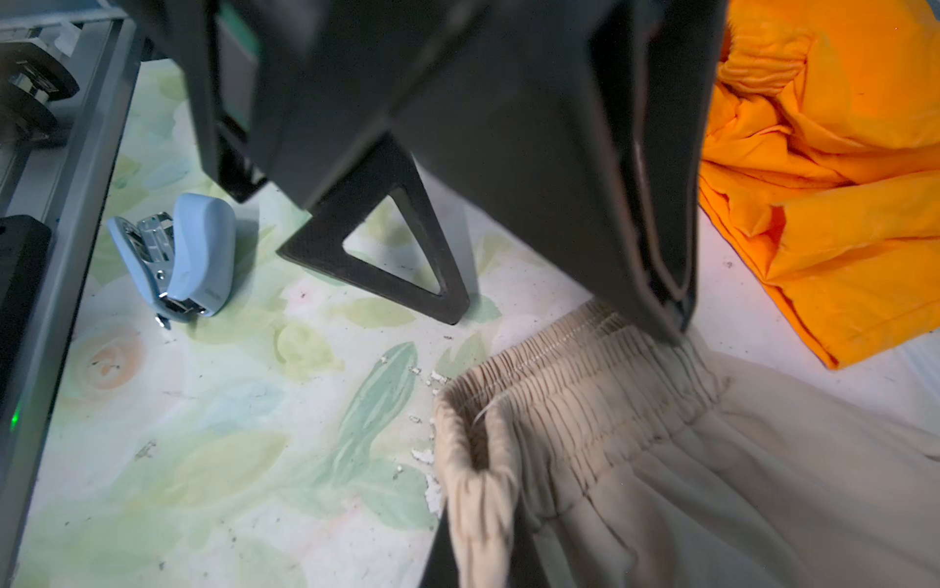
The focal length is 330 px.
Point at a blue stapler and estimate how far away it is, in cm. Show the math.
Pixel: (177, 252)
Opposite edges: (169, 215), (202, 315)
Size in the image = √((202 - 169)² + (315 - 215)²) = 105 px
Actual size ≈ 5.3 cm
Depth = focal length × actual size / size in the image = 330 × 5.3 / 105 = 16.7 cm
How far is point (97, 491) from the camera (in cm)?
13.2
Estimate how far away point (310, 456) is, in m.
0.140
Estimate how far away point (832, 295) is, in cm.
17.6
